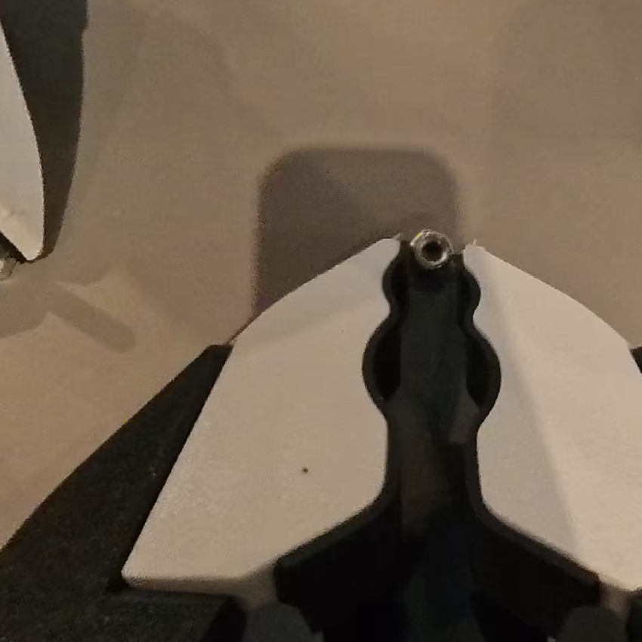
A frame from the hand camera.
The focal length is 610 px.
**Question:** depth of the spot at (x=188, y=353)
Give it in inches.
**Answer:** Looks like 5.6 inches.

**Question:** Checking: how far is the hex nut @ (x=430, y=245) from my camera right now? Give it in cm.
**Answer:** 14.5 centimeters, roughly.

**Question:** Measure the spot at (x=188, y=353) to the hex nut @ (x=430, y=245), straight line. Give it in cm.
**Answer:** Just about 6.1 centimeters.

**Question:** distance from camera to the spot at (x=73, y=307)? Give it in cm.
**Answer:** Its depth is about 14.7 centimeters.

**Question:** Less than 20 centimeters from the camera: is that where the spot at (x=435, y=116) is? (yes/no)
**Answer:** Yes

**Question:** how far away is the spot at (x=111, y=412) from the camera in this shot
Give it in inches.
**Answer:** Looks like 5.6 inches.

